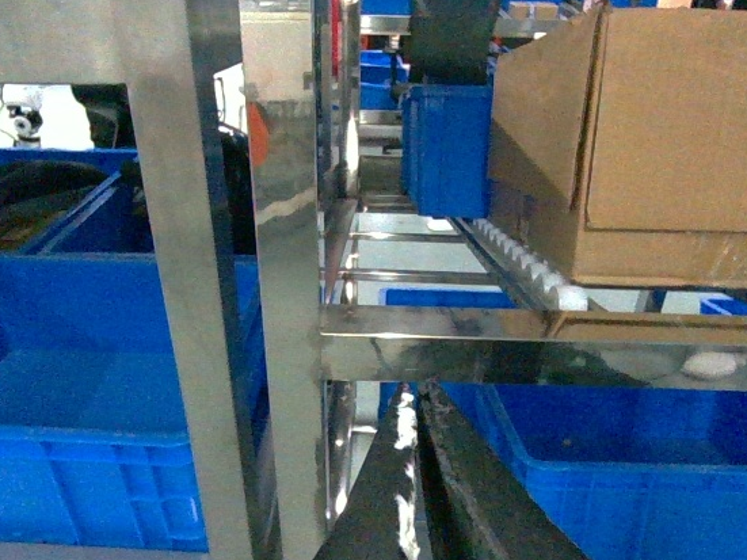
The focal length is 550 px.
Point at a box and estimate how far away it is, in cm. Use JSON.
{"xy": [635, 183], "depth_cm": 39.4}
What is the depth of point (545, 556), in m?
0.060
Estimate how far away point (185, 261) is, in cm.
32.8
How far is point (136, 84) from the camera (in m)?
0.280
